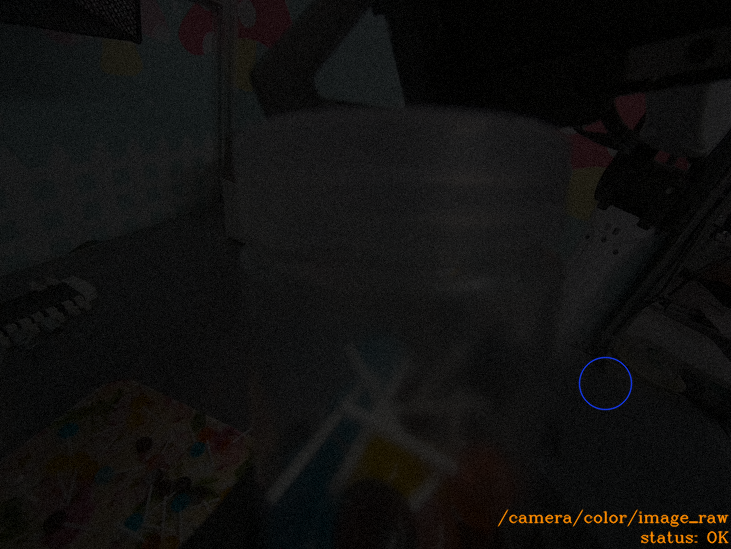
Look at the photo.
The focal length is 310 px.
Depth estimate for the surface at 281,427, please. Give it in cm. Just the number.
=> 6.5
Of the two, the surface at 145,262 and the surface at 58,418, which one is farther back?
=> surface at 145,262
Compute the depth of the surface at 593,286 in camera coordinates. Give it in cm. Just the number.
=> 35.2
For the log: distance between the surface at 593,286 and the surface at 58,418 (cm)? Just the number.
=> 61.0
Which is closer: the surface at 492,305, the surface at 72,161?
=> surface at 492,305
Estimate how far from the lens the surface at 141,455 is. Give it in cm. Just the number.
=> 34.8
